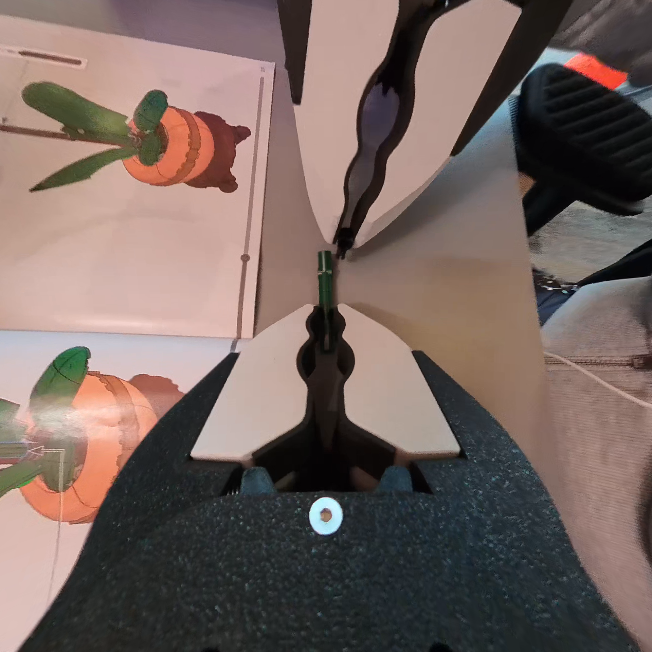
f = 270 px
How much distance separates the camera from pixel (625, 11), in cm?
About 15 centimeters.
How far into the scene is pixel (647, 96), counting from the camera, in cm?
Somewhere near 141 centimeters.
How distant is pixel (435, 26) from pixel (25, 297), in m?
Straight line: 0.20 meters.
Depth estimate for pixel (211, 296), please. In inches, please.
Approximately 6 inches.
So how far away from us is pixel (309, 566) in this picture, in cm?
Approximately 4 centimeters.
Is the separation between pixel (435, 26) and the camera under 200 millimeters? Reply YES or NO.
YES.
